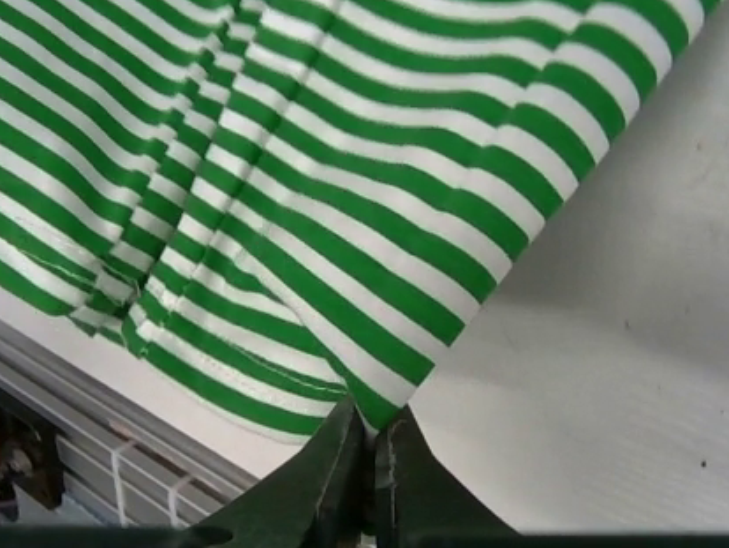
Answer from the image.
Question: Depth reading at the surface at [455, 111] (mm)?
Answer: 143 millimetres

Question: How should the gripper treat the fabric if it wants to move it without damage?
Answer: Pinch it firmly and lift gently.

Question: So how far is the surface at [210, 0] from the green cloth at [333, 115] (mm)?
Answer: 53 millimetres

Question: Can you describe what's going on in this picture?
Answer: A green and white striped fabric lies across a pale surface, with dark gripper fingers at one of its corners. Beyond the edge of the surface, some grey rails and darker equipment are visible.

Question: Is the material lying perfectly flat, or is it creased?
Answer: Creased and folded in places.

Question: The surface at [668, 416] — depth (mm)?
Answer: 182 millimetres

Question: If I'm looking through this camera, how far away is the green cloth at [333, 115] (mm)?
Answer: 161 millimetres

